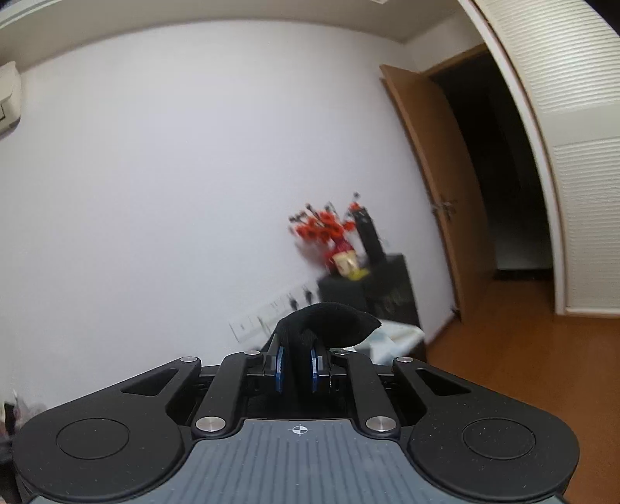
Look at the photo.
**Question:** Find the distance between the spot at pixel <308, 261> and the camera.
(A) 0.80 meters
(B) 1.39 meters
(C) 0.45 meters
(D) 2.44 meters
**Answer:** (B)

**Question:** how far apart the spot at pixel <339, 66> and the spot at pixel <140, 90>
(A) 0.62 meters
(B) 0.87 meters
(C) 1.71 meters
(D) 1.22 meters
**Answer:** (D)

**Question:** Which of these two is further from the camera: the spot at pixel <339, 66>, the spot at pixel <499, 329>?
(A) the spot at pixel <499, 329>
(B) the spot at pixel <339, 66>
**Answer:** (A)

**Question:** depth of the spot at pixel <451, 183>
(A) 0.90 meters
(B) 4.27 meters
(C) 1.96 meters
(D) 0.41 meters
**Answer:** (C)

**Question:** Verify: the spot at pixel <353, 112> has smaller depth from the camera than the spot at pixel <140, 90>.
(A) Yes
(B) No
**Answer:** (B)

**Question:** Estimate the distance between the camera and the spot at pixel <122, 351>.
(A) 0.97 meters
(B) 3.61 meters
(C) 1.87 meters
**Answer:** (A)

